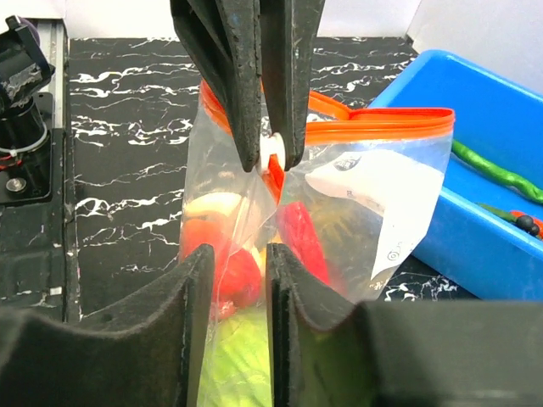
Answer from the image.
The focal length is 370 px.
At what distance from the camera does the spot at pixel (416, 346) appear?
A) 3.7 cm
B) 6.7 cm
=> A
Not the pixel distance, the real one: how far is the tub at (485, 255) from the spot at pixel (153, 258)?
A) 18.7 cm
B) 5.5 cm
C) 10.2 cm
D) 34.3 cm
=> D
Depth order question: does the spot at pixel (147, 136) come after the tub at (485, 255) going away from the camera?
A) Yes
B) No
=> A
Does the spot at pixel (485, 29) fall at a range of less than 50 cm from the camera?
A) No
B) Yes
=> A
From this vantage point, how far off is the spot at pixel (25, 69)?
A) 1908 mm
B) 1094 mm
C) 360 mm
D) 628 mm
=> C
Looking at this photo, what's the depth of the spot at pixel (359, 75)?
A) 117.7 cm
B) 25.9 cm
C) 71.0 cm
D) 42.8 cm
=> C
